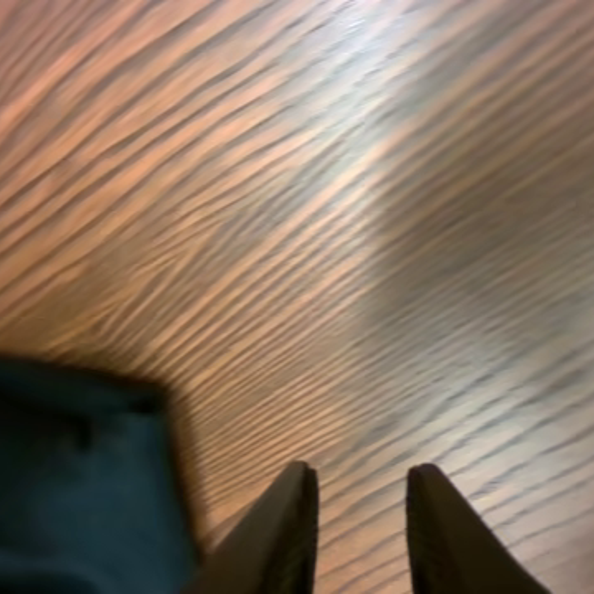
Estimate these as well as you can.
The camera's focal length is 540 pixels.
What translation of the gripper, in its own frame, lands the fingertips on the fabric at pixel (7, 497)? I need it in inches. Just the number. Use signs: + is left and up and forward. [6.3, -4.4, 4.2]
